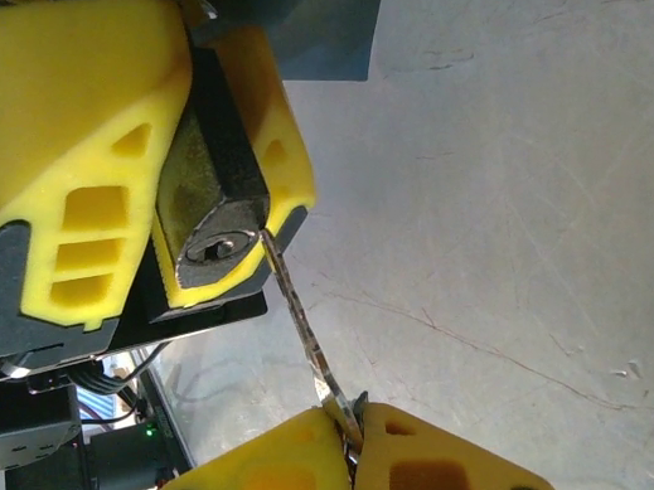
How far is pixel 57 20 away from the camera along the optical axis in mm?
72

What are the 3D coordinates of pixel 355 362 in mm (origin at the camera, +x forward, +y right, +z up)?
(198, 12, -47)

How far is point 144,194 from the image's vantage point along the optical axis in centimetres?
7.9

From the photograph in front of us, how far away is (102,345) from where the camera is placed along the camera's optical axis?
0.108 m

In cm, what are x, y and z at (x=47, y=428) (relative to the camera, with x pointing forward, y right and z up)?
(21.5, -12.1, -8.0)

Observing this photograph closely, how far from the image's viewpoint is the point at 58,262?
0.264ft

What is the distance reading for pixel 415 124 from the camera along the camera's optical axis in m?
0.159

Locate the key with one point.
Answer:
(305,330)

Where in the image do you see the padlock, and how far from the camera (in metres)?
(214, 193), 0.071 metres

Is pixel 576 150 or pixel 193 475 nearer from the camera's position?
pixel 193 475

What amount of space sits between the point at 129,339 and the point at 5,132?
6.4 cm

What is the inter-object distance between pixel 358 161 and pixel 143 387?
1.407 ft

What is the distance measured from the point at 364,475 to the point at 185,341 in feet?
1.202

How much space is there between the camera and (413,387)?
0.168 metres

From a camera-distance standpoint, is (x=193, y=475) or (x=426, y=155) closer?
(x=193, y=475)

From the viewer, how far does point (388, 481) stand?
65mm

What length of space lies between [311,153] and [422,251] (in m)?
0.079

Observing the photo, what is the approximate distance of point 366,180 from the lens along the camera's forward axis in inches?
7.22

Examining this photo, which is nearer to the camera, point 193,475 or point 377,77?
point 193,475
